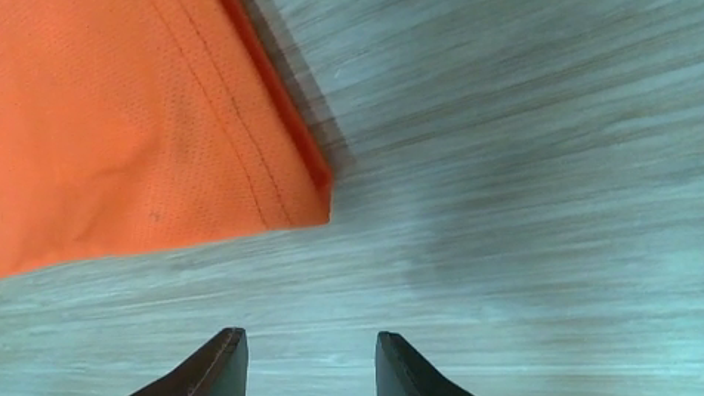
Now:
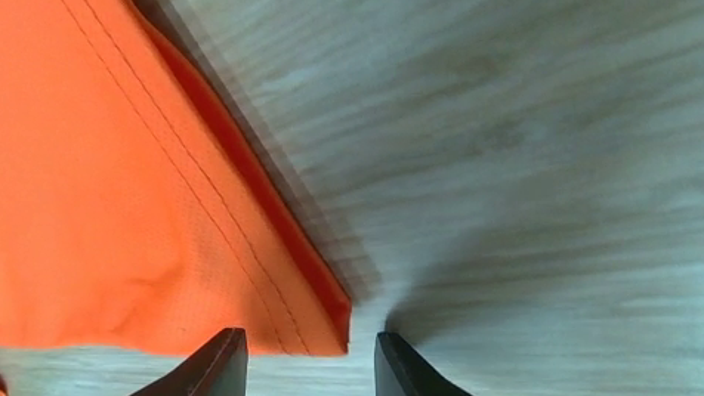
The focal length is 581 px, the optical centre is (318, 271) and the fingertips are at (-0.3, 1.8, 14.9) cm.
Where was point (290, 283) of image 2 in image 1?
[273, 145]
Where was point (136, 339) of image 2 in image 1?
[103, 242]
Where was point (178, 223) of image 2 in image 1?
[156, 88]
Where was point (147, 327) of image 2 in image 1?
[115, 224]
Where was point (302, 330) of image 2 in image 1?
[286, 201]
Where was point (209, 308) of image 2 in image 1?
[185, 185]
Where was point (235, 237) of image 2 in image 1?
[219, 94]
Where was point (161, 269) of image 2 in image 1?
[135, 149]
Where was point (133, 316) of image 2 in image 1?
[101, 216]
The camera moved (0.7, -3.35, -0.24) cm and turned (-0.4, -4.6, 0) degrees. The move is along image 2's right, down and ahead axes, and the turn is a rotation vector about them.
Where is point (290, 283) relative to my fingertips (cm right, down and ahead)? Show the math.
Same point in image 1: (273, 145)
Lens distortion: small
Corrected for the turn = (273, 145) rotated by (0.4, 4.6, 0) degrees = (320, 141)
Shift in y = 141 - 283 = -142 px
Pixels from centre = 141 - 271 = -130 px
Depth = (focal length * move down - pixels from centre * move ahead) / shift = (581 * (-3.35) - (-130) * (-0.24)) / (-142) = (-1946.35 - 31.2) / (-142) = -1977.55 / (-142) = 13.9 cm
Right of the camera = (x - centre x) * depth / focal length = (290 - 318) * 13.9 / 581 = -0.7 cm
Down from the camera = (y - centre y) * depth / focal length = (283 - 271) * 13.9 / 581 = 0.3 cm
From the fingertips = (right, down, depth) - fingertips = (-0.7, 0.3, 13.9) - (-0.3, 1.8, 14.9) = (-0.4, -1.5, -1.0) cm
Would closing now pinch that exact spot? maybe
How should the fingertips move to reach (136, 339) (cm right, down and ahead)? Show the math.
Same point in image 1: (103, 242)
Lens distortion: small
Corrected for the turn = (103, 242) rotated by (0.4, 4.6, 0) degrees = (155, 239)
Shift in y = 239 - 339 = -100 px
Pixels from centre = 239 - 271 = -32 px
Depth = (focal length * move down - pixels from centre * move ahead) / shift = (581 * (-3.35) - (-32) * (-0.24)) / (-100) = (-1946.35 - 7.68) / (-100) = -1954.03 / (-100) = 19.5 cm
Right of the camera = (x - centre x) * depth / focal length = (136 - 318) * 19.5 / 581 = -6.1 cm
Down from the camera = (y - centre y) * depth / focal length = (339 - 271) * 19.5 / 581 = 2.3 cm
From the fingertips = (right, down, depth) - fingertips = (-6.1, 2.3, 19.5) - (-0.3, 1.8, 14.9) = (-5.8, 0.5, 4.6) cm
Would closing now pinch that exact spot? no
